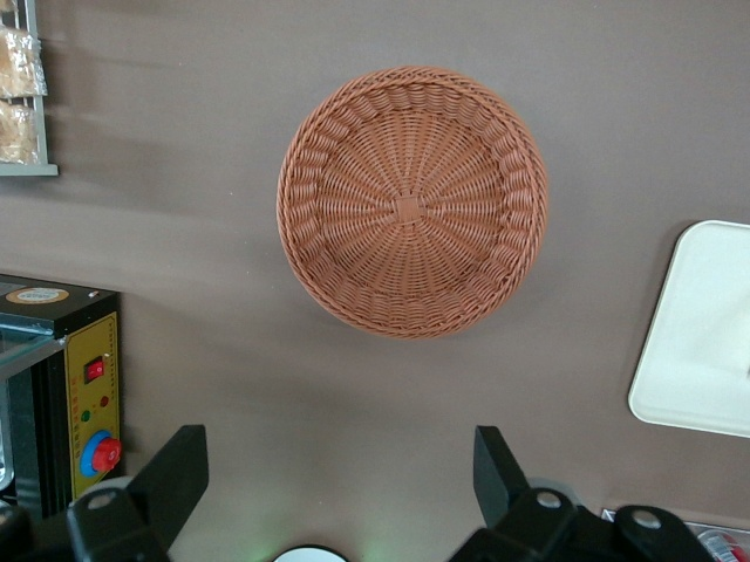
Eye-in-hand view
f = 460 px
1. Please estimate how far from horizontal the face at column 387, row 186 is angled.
about 3 deg
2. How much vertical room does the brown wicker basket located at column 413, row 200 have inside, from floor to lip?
about 4.8 centimeters
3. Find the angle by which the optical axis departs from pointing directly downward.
about 14 deg
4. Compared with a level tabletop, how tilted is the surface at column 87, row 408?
about 90 deg
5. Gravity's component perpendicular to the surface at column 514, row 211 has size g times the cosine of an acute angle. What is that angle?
about 58 deg
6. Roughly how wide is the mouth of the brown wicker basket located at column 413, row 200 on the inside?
about 27.4 centimeters
